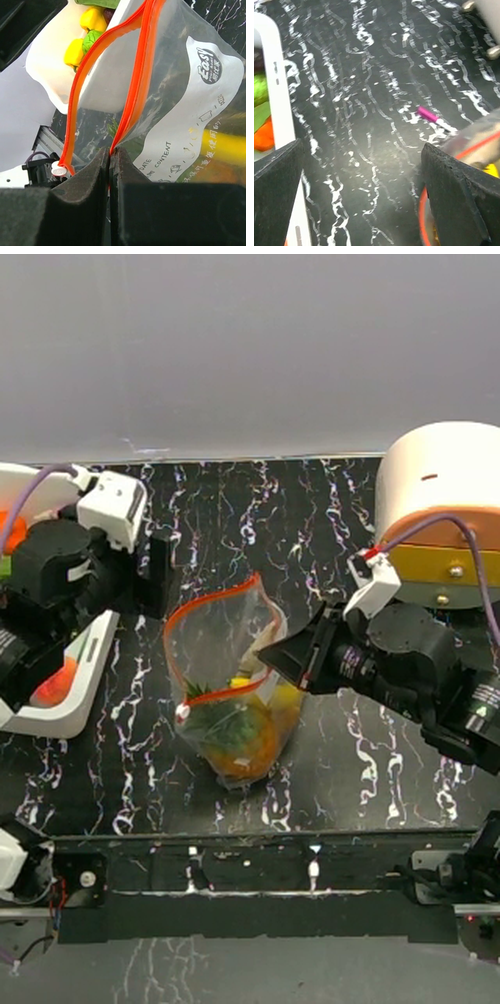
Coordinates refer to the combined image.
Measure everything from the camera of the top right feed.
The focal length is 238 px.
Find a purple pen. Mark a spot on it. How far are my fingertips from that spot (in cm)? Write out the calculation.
Where the fingertips would meet: pixel (361, 146), depth: about 14.9 cm
Purple pen: pixel (428, 114), depth: about 44.0 cm
Forward = object depth - fingertip depth = 44.0 - 14.9 = 29.1 cm
Right of the fingertips: about 12.0 cm
Down from the fingertips: about -2.1 cm
Straight-line distance = sqrt(forward^2 + right^2 + down^2) = sqrt(29.1^2 + 12.0^2 + (-2.1)^2) = 31.5 cm
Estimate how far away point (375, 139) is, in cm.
43.2
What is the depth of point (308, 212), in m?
0.389
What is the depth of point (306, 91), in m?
0.461
